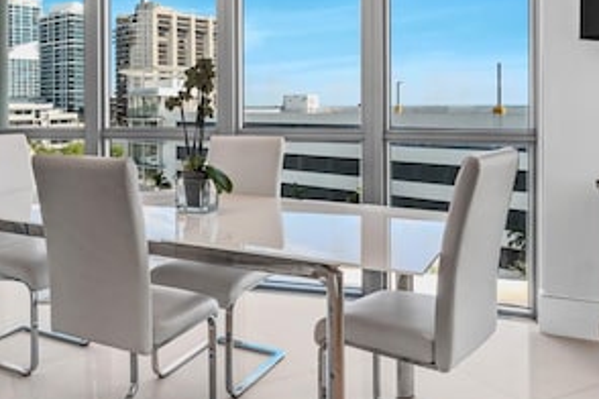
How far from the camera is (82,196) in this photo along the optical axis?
1.87 m

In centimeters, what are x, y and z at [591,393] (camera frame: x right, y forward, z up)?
(113, 284, -75)

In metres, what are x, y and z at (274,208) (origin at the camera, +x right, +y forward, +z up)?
(-0.11, 2.56, -0.03)

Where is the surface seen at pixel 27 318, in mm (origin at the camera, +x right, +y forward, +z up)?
(-1448, 3412, -627)

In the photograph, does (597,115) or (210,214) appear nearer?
(210,214)

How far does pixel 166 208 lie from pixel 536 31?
7.33 ft

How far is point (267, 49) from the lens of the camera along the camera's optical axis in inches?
156

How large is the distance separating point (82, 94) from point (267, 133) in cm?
127

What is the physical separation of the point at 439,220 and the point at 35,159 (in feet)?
4.53

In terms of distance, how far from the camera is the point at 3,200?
103 inches

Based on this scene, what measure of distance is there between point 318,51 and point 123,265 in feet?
7.78

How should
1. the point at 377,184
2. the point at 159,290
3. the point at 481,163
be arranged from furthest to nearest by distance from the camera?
the point at 377,184, the point at 159,290, the point at 481,163

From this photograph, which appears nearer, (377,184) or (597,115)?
(597,115)

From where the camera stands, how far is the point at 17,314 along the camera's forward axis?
349cm

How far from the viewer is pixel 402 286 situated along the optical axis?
100 inches

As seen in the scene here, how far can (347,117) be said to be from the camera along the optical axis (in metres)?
3.91

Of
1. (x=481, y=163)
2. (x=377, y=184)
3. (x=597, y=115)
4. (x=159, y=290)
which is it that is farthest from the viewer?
(x=377, y=184)

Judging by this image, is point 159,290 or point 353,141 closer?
point 159,290

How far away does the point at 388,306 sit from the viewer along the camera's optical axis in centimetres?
222

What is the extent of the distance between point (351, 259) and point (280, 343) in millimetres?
1562

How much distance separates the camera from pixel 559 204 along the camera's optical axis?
3426 millimetres

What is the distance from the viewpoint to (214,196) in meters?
2.49

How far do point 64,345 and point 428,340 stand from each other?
1861 mm
